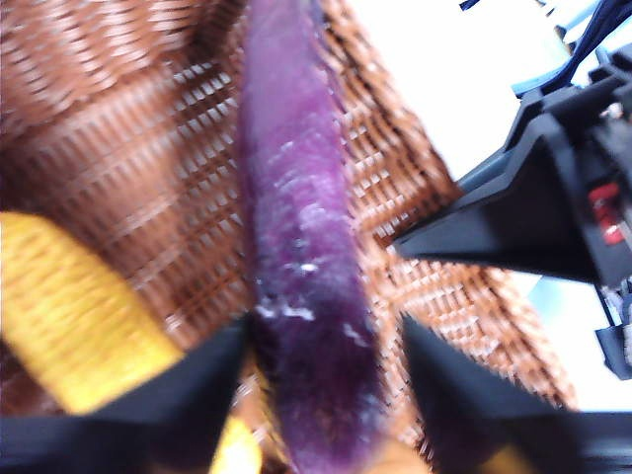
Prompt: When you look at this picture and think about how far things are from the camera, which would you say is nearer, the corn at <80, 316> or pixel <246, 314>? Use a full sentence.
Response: The corn at <80, 316> and pixel <246, 314> differ in depth, and the closer of them is pixel <246, 314>.

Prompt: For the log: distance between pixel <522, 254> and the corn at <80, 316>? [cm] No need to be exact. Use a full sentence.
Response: Pixel <522, 254> and the corn at <80, 316> sit about 18 centimetres from each other.

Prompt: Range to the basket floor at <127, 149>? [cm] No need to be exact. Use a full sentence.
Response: The depth of the basket floor at <127, 149> is 21 centimetres.

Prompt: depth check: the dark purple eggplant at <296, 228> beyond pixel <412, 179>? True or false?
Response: false

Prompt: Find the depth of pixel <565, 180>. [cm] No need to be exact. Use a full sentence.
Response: Along the camera's viewing axis, pixel <565, 180> is 16 centimetres out.

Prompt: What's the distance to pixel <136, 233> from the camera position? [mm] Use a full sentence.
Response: Pixel <136, 233> appears at a camera distance of 212 millimetres.

